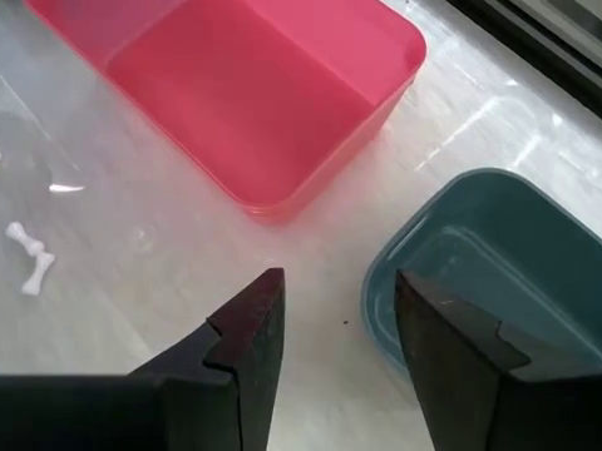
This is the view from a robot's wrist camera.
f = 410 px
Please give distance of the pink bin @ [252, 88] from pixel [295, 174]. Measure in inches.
2.6 inches
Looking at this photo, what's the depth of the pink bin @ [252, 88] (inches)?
10.5 inches
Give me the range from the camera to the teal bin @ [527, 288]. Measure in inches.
8.9 inches
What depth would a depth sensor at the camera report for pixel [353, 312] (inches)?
9.0 inches
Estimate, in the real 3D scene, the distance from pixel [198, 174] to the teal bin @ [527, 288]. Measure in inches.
8.0 inches
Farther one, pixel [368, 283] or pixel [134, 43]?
Pixel [134, 43]
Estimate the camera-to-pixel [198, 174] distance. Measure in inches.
9.9 inches
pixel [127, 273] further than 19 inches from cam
No
